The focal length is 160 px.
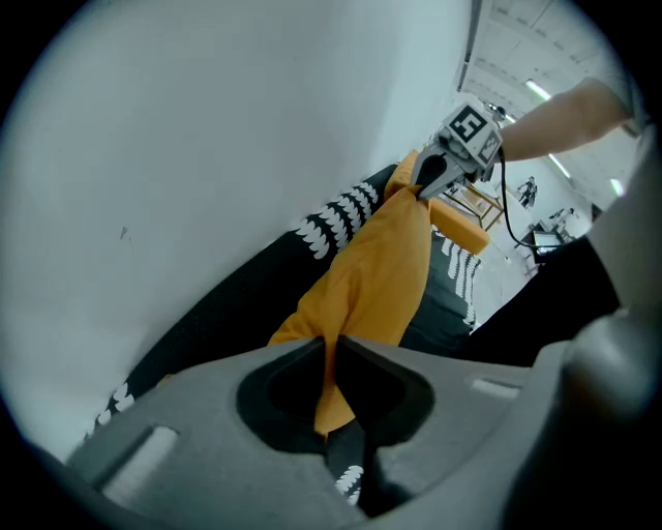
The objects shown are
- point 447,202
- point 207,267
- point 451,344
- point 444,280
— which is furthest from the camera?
point 447,202

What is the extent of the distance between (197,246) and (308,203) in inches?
8.50

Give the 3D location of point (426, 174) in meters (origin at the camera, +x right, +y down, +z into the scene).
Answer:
(0.204, -0.193, 0.279)

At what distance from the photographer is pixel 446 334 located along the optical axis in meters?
0.488

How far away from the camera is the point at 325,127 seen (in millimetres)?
216

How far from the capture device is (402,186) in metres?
0.376

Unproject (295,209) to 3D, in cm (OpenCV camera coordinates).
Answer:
(-6.9, -10.2, 28.0)

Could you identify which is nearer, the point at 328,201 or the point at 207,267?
the point at 207,267

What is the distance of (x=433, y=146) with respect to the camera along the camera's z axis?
23.4 cm

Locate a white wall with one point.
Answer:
(206, 136)

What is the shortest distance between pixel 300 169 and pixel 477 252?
108.1cm

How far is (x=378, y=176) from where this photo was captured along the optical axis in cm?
51.7

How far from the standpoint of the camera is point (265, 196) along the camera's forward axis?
20.6 centimetres

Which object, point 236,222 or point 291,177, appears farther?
point 291,177

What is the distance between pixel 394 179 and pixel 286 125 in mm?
342

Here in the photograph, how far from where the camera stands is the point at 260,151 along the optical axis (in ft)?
0.515

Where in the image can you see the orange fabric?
(371, 274)

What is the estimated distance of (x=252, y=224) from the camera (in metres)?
0.213

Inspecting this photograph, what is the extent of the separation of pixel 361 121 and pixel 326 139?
13.5 centimetres
